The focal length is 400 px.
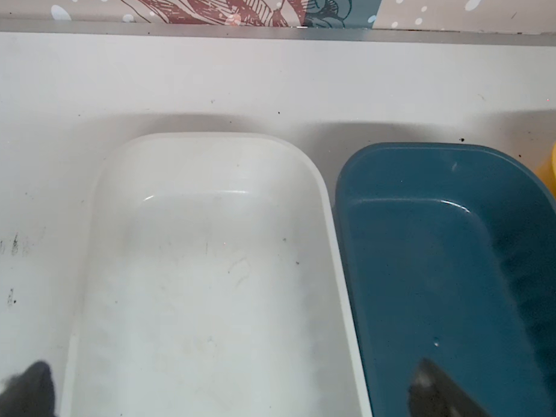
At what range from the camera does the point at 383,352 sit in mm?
318

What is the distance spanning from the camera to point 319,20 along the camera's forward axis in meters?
0.477

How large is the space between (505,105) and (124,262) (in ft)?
1.346

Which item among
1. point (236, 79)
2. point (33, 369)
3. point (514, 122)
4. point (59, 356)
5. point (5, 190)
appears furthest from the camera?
point (514, 122)

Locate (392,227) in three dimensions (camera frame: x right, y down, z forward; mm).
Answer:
(92, 12, 358)

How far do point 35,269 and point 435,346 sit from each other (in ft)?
0.982

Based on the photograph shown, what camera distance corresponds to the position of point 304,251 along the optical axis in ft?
1.058

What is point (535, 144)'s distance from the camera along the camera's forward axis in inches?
17.14

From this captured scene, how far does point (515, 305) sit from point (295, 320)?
0.570ft

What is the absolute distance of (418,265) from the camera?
351 millimetres

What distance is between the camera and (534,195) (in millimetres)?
331

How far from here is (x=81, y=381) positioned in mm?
226

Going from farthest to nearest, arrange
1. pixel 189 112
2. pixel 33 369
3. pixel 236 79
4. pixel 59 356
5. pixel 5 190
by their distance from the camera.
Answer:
pixel 236 79 > pixel 189 112 > pixel 5 190 > pixel 59 356 > pixel 33 369

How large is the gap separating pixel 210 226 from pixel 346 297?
0.398ft

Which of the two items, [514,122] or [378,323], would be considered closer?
[378,323]

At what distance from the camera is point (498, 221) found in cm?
36.3

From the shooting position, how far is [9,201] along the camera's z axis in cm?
30.5

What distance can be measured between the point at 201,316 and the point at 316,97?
0.748 feet

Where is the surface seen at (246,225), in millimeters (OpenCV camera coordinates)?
(-27, 12, 334)

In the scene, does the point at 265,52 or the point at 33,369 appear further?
the point at 265,52

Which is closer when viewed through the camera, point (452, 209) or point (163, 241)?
point (163, 241)

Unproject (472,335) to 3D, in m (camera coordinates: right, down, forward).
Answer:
(0.142, 0.085, 0.338)

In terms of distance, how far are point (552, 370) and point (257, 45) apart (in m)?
0.355
